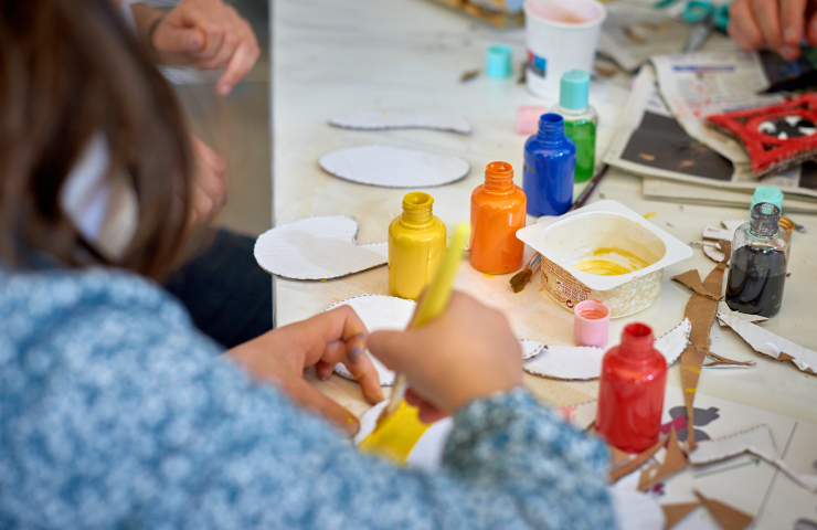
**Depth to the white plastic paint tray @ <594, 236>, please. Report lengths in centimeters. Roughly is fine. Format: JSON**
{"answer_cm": 75}

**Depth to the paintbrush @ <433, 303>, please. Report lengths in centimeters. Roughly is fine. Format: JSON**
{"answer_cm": 55}

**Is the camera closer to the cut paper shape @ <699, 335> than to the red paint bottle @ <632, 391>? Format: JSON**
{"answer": false}

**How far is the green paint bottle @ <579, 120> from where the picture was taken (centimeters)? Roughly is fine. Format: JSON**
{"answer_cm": 84}

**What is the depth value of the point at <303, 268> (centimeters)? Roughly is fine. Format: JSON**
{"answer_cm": 75}

